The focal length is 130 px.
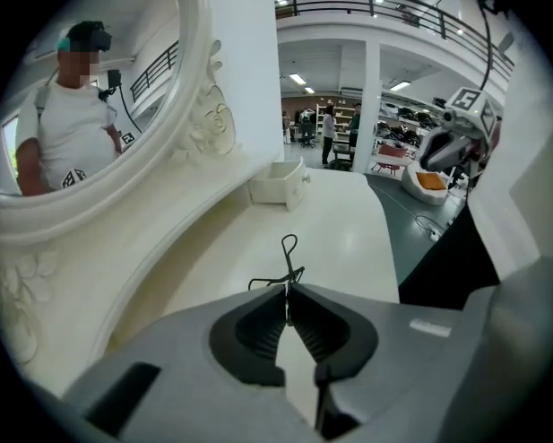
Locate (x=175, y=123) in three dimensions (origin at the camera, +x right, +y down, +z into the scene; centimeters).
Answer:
(-18.9, -18.1, 18.5)

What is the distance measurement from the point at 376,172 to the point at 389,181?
45.0 centimetres

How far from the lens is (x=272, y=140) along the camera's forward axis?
67.2 cm

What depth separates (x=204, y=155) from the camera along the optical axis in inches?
11.07

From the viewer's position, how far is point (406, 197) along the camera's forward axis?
166.5 cm

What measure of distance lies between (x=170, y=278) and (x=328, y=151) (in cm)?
396.1

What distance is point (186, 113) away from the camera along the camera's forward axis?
199 mm

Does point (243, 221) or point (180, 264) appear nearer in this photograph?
point (180, 264)

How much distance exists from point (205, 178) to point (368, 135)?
2784 mm

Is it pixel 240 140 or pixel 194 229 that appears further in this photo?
pixel 240 140

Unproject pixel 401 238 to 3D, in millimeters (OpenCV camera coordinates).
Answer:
(1306, 174, 1105)

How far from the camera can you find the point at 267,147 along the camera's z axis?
640 mm

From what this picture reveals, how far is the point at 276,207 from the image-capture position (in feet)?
1.043

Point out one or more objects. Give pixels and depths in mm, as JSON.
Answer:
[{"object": "curler", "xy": [288, 253], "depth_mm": 221}]

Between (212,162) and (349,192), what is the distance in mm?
376

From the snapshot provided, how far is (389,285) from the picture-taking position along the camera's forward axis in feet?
0.516

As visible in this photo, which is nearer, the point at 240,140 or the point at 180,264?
the point at 180,264

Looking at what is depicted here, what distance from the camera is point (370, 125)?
1732mm
